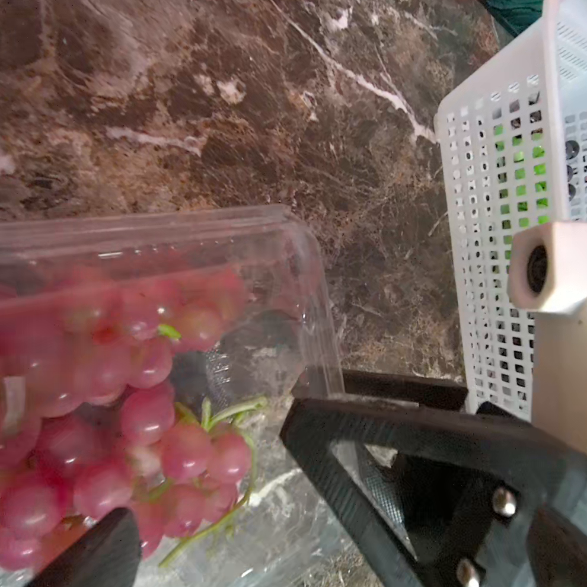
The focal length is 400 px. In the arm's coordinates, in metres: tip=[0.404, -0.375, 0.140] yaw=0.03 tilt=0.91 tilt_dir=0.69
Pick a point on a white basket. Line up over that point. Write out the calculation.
White basket: at (549, 98)
Spot straight below the gripper: (141, 431)
Error right in the image ~ 0.193 m
Error up in the image ~ 0.170 m
Image right, in the arm's axes = (cos(yaw), sin(yaw)) = (cos(0.03), sin(0.03)) = (1.000, 0.030)
Image up, in the arm's axes = (-sin(yaw), cos(yaw)) = (-0.030, 1.000)
Move = error right * image right + error up * image up = 0.193 * (1.000, 0.030) + 0.170 * (-0.030, 1.000) = (0.188, 0.176) m
Goal = tip + move = (0.404, -0.375) + (0.188, 0.176) = (0.592, -0.199) m
Length of the move = sqrt(0.188**2 + 0.176**2) = 0.258 m
Lined up already (within 0.02 m)? 0.258 >= 0.02, so no
